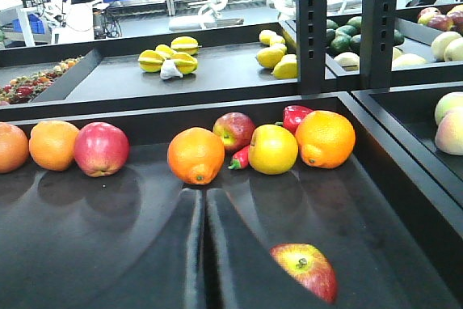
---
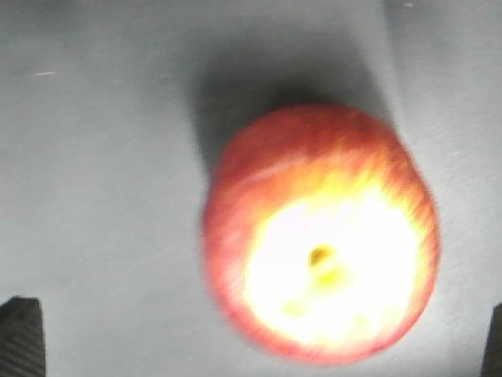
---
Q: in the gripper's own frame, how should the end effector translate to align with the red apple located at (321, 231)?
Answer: Right 12 mm; up 2 mm.
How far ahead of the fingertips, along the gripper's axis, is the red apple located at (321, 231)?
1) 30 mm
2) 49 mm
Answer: 2
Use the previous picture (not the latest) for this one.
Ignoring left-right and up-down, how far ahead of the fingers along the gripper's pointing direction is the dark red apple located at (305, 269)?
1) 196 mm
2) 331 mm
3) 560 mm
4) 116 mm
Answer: 1
